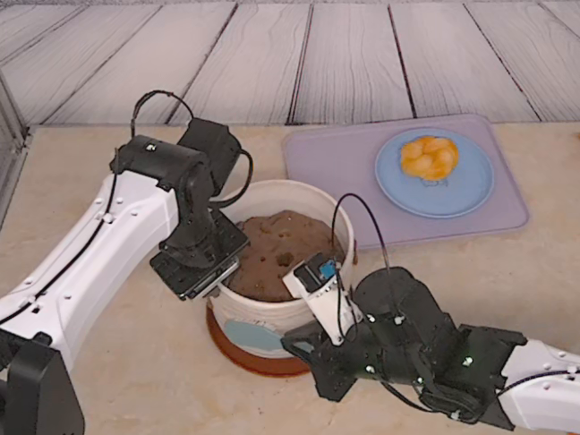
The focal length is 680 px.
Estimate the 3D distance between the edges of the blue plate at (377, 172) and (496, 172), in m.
0.199
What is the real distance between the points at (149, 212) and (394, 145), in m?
0.673
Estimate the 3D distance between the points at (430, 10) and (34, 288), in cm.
79.4
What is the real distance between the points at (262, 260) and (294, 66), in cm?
39.8
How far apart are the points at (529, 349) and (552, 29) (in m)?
0.691
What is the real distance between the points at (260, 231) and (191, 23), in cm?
38.3
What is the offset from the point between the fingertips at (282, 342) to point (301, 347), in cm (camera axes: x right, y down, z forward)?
2.2, 0.4, -1.1
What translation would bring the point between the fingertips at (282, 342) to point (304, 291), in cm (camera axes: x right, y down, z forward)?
2.6, -7.4, -8.2
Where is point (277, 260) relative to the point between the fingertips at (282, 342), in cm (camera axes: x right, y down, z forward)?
-0.9, -8.1, 11.9
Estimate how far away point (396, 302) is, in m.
0.610
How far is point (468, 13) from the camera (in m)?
1.093
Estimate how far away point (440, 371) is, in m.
0.632
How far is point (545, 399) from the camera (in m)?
0.548
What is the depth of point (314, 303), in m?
0.711
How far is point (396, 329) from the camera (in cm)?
62.1
